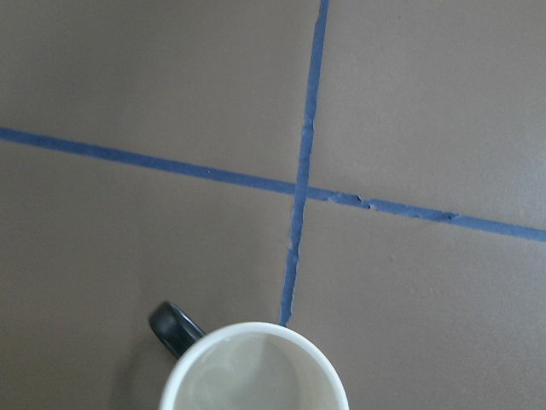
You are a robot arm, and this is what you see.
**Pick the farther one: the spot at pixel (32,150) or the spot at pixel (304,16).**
the spot at pixel (304,16)

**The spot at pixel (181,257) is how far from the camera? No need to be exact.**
316 mm

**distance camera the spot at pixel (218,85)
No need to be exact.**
355 mm

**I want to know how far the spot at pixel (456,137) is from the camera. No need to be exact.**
383 mm

